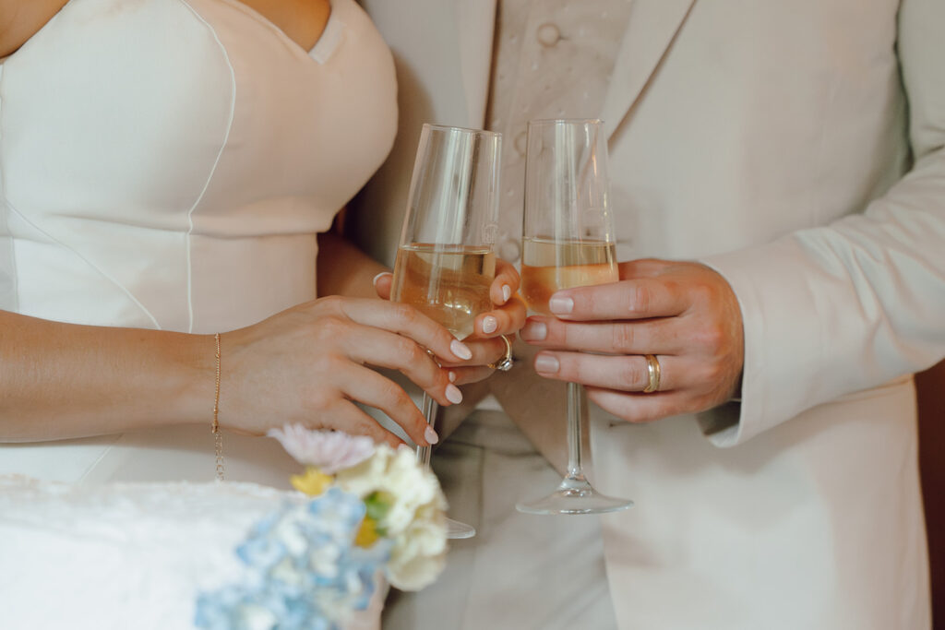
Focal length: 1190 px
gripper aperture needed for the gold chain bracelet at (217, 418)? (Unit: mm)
2 mm.
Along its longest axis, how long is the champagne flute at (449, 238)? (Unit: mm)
216 mm.
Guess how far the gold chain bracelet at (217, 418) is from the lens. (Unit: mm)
642 mm.
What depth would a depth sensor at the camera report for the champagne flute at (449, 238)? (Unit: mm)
626 mm.
